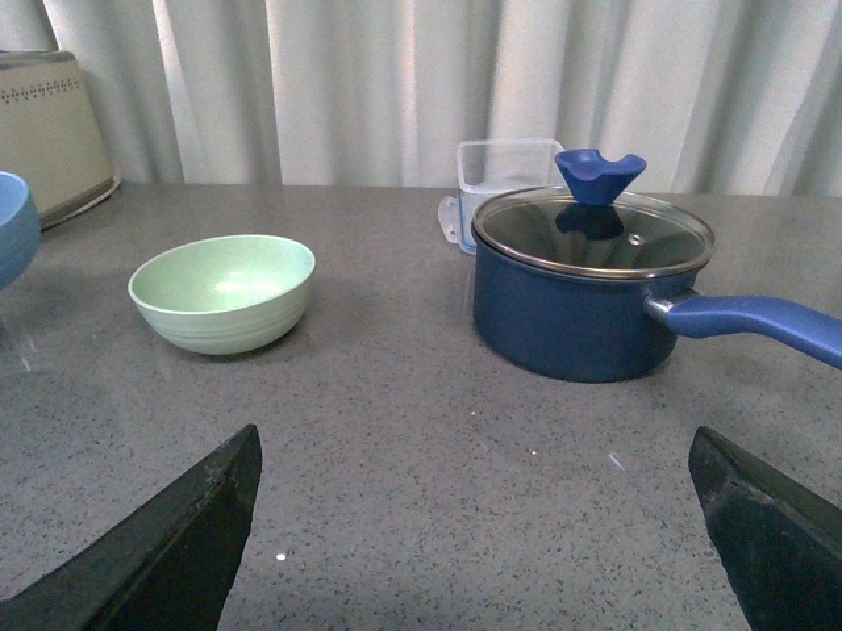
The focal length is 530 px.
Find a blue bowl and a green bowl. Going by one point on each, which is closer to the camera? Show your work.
Blue bowl: at (19, 213), depth ~ 34.8 cm
Green bowl: at (224, 295), depth ~ 45.4 cm
Comparison: 34.8 < 45.4
Answer: blue bowl
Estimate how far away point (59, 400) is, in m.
0.354
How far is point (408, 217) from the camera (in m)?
0.662
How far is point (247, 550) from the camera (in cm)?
25.7
